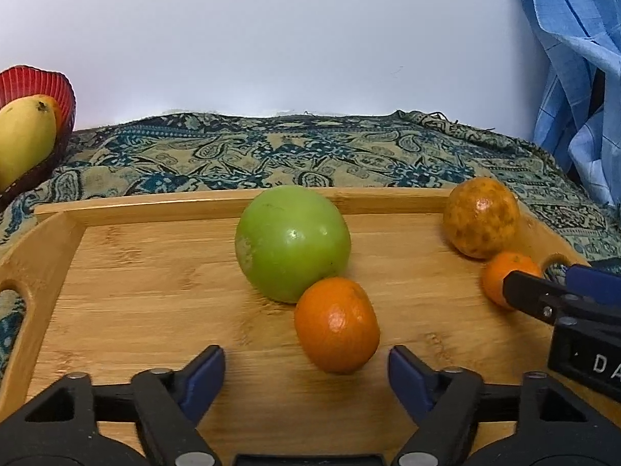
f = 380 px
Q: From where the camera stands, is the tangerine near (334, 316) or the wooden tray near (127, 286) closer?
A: The tangerine is the nearer one.
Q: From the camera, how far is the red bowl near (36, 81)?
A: I'd estimate 34.1 cm.
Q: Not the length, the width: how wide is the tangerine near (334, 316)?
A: Best guess: 3.5 cm.
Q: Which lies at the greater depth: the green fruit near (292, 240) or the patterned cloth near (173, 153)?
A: Farther: the patterned cloth
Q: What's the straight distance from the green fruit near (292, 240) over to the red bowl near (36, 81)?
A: Looks like 42.1 cm.
